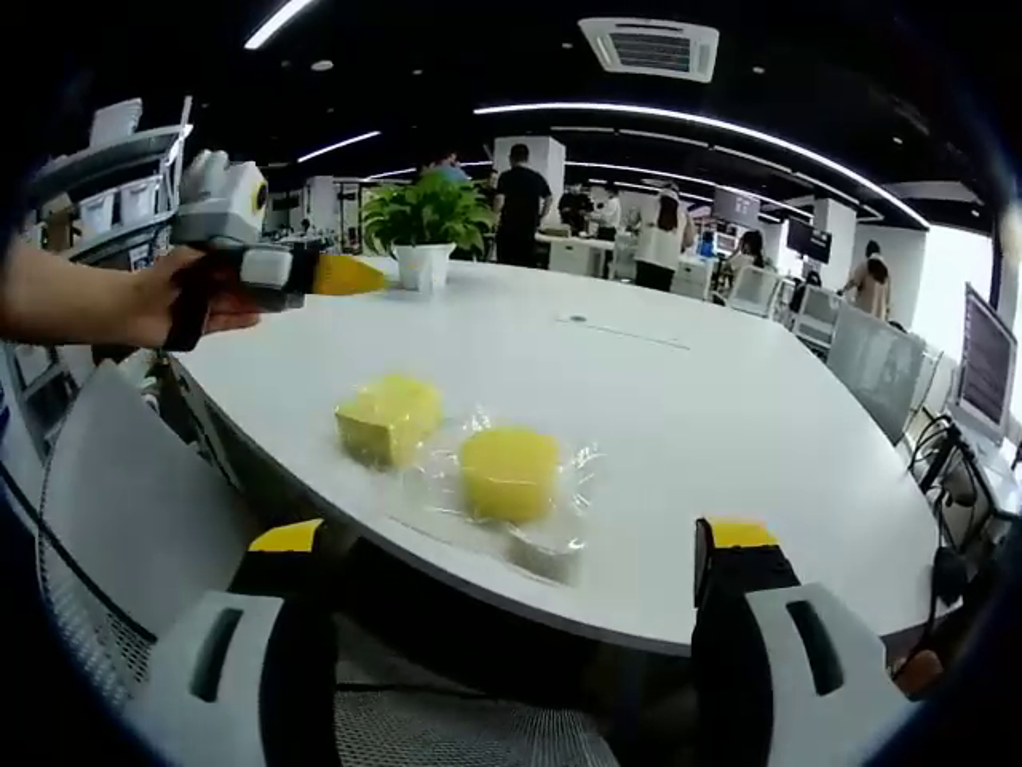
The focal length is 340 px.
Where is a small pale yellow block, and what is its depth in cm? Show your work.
Position in the image: (508, 464)
Endpoints: (462, 470), (554, 478)
Apparent size = √((554 - 462)² + (478 - 470)²) = 92 px
Physical size ≈ 7.0 cm
Depth = focal length × physical size / apparent size = 340 × 7.0 / 92 = 25.9 cm
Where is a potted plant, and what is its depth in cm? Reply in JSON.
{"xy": [431, 216], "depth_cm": 74.6}
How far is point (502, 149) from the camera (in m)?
4.881
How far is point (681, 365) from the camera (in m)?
0.526
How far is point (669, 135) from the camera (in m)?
3.718
